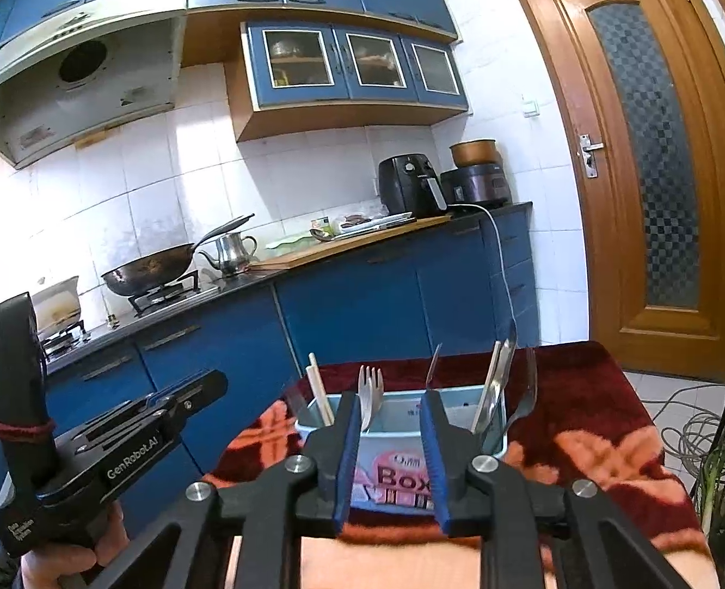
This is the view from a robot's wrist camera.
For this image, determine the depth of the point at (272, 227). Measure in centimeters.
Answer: That's 132.2 centimeters.
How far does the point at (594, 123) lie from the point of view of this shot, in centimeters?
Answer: Maybe 94.7 centimeters.
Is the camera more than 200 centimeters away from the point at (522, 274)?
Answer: no
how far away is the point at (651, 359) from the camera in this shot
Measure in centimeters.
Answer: Roughly 101.5 centimeters from the viewpoint.
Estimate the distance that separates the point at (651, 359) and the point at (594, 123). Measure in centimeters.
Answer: Around 101.8 centimeters.
